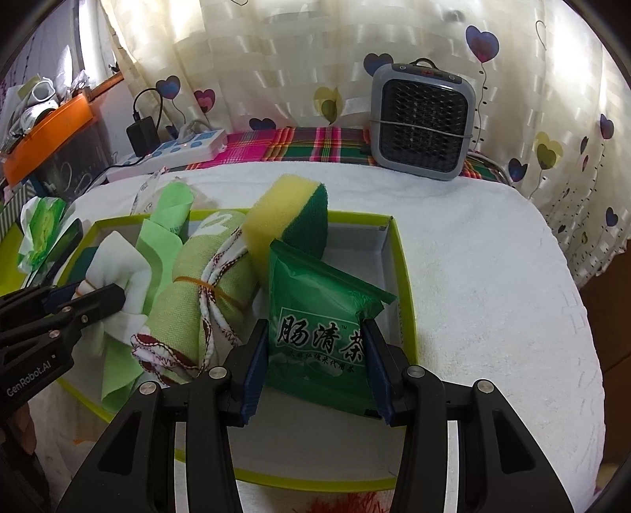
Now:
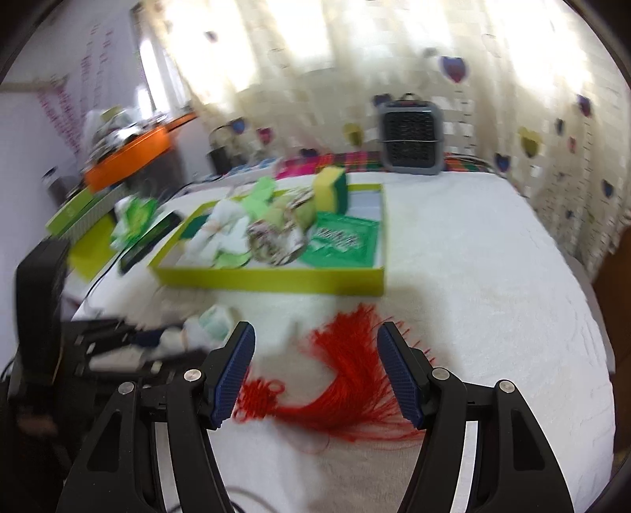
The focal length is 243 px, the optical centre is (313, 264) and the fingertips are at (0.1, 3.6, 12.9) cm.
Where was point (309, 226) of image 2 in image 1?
[253, 296]
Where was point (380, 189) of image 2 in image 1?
[387, 225]
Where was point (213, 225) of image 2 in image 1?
[93, 290]
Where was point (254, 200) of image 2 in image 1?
[158, 227]
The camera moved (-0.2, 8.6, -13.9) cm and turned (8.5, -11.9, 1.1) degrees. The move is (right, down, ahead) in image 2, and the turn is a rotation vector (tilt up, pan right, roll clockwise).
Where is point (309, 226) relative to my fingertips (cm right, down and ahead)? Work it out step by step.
In image 1: (253, 296)
Lens distortion: small
With the camera's turn undone = (253, 296) rotated by (-8.5, 11.9, -1.1) degrees = (305, 333)
Shift in y = 333 - 226 = 107 px
Pixels from centre = 333 - 264 = 69 px
Depth = (focal length * move down - pixels from centre * move ahead) / shift = (243 * 8.6 - 69 * (-13.9)) / 107 = (2089.8 - (-959.1)) / 107 = 3048.9 / 107 = 28.5 cm
Right of the camera = (x - centre x) * depth / focal length = (309 - 313) * 28.5 / 243 = -0.5 cm
Down from the camera = (y - centre y) * depth / focal length = (226 - 264) * 28.5 / 243 = -4.5 cm
Offset = (right, down, depth) - fingertips = (-0.5, -4.5, 28.5) - (0.1, 3.6, 12.9) = (-0.6, -8.1, 15.6) cm
Would closing now pinch that exact spot? no
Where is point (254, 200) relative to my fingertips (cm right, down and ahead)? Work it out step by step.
In image 1: (158, 227)
Lens distortion: noticeable, but triangulation still works here
With the camera's turn undone = (158, 227) rotated by (-8.5, 11.9, -1.1) degrees = (222, 267)
Shift in y = 267 - 200 = 67 px
Pixels from centre = 267 - 264 = 3 px
Depth = (focal length * move down - pixels from centre * move ahead) / shift = (243 * 8.6 - 3 * (-13.9)) / 67 = (2089.8 - (-41.7)) / 67 = 2131.5 / 67 = 31.8 cm
Right of the camera ~ -8.2 cm
Down from the camera ~ -8.8 cm
Offset = (right, down, depth) - fingertips = (-8.2, -8.8, 31.8) - (0.1, 3.6, 12.9) = (-8.3, -12.4, 18.9) cm
Would closing now pinch that exact spot? no
